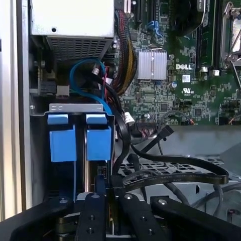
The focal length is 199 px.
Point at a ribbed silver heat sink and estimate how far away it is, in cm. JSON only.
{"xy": [151, 65], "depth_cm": 29.5}
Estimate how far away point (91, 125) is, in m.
0.166
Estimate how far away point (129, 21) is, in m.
0.292
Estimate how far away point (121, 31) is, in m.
0.219
